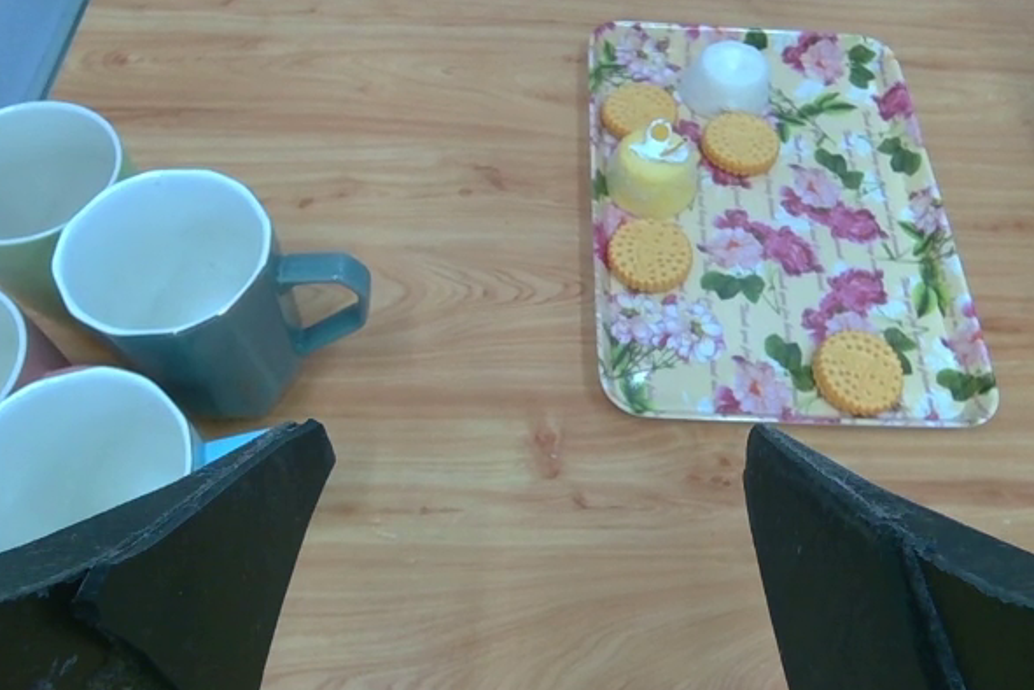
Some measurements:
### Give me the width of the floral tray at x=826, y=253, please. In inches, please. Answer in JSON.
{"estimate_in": 8.4}

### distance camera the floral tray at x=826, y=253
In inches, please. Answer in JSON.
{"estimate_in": 17.6}

